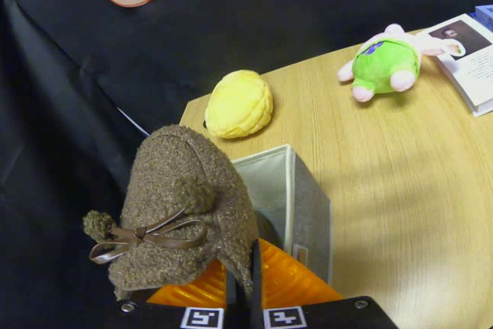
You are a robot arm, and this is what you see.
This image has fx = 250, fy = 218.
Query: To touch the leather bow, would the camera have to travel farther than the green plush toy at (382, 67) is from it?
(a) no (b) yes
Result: (a) no
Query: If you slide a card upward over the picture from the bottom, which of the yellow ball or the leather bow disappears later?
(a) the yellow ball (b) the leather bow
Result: (a) the yellow ball
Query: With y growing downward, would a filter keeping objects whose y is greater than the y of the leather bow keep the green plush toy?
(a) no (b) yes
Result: (a) no
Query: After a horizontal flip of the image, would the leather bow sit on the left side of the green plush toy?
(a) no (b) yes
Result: (a) no
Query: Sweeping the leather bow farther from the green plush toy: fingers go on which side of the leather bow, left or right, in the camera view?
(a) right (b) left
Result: (a) right
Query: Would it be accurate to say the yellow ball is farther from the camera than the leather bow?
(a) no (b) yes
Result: (b) yes
